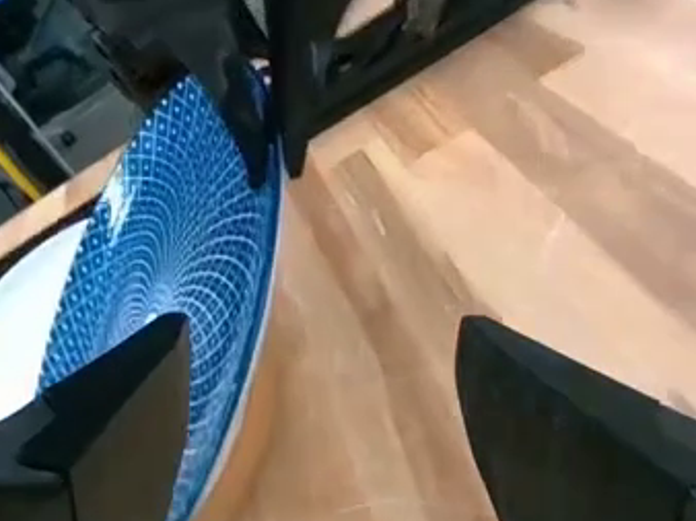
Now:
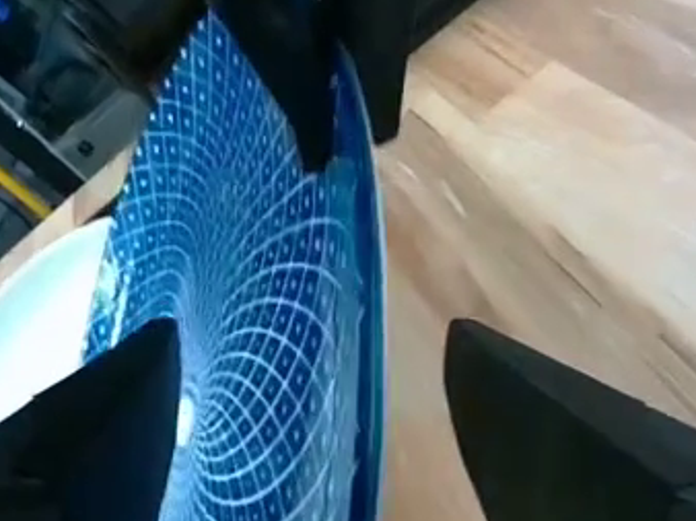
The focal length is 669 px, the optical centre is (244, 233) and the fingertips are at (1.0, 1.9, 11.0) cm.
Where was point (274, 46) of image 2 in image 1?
[240, 125]
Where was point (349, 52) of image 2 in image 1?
[280, 134]
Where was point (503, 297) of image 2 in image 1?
[401, 299]
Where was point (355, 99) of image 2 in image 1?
[278, 160]
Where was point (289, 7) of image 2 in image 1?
[250, 104]
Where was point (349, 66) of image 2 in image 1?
[279, 142]
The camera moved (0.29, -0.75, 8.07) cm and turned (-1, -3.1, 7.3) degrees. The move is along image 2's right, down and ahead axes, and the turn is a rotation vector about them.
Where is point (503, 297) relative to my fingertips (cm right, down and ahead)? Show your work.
In image 1: (401, 299)
Lens distortion: small
Without the rotation = (401, 299) rotated by (1, 3.1, -7.3) degrees = (446, 265)
Disparity in x = 446 - 503 = -57 px
Pixels from centre = 446 - 244 = 202 px
Depth = (focal length * move right - pixels from centre * move ahead) / disparity = (669 * 0.29 - 202 * 8.07) / (-57) = (194.01 - 1630.14) / (-57) = -1436.13 / (-57) = 25.2 cm
Right of the camera = (x - centre x) * depth / focal length = (503 - 244) * 25.2 / 669 = 9.8 cm
Down from the camera = (y - centre y) * depth / focal length = (297 - 233) * 25.2 / 669 = 2.4 cm
Offset = (right, down, depth) - fingertips = (9.8, 2.4, 25.2) - (1.0, 1.9, 11.0) = (8.8, 0.5, 14.2) cm
Would closing now pinch that exact spot? no
